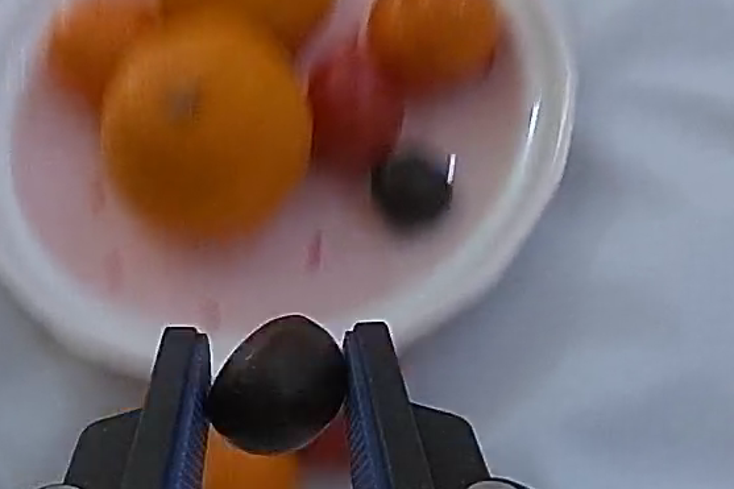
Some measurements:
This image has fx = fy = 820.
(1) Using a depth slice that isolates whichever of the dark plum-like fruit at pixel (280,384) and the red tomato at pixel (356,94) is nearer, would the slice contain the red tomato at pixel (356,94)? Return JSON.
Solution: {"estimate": "no"}
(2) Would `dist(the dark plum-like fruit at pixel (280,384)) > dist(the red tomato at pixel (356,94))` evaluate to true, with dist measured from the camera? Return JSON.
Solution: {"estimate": "no"}
